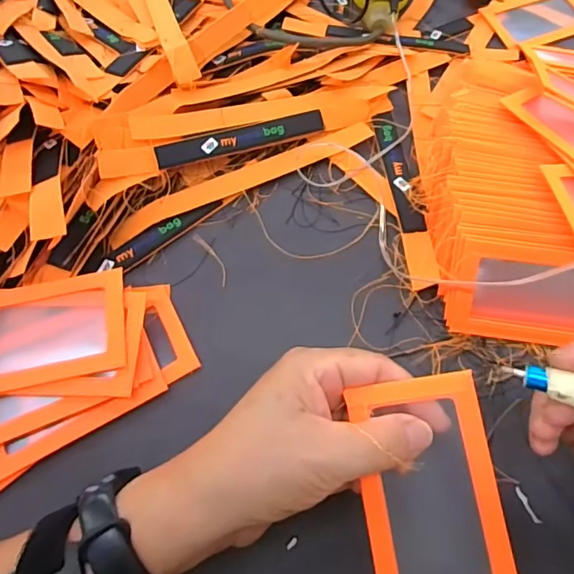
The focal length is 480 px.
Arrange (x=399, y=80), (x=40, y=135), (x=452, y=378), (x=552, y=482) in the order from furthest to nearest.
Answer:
(x=399, y=80) → (x=40, y=135) → (x=552, y=482) → (x=452, y=378)

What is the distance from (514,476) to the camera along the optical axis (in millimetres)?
295

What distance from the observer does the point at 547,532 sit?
285mm

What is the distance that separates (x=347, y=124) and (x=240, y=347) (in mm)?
200

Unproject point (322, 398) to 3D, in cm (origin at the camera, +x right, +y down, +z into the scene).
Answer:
(1.8, 5.0, 25.0)

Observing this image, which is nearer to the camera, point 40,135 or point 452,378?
point 452,378

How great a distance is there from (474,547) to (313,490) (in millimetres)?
87

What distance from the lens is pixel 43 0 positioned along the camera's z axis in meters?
0.430

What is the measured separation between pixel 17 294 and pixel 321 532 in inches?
9.22

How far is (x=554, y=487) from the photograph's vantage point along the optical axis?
291mm

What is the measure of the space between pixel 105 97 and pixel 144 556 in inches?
11.40

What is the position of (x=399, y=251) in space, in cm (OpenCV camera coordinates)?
(8.2, -3.0, 34.8)

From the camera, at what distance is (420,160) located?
0.372 m

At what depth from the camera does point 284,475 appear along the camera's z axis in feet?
0.754

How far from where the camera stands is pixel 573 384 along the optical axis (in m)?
0.224

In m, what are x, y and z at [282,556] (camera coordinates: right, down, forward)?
(-0.002, 0.134, 0.285)

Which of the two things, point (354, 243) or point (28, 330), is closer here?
point (28, 330)

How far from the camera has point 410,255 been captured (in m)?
0.343

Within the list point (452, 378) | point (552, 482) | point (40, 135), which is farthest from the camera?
point (40, 135)

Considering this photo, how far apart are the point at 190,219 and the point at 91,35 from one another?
8.22 inches

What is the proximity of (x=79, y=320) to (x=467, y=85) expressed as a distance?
326 mm

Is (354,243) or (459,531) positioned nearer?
(459,531)

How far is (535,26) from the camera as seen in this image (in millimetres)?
429
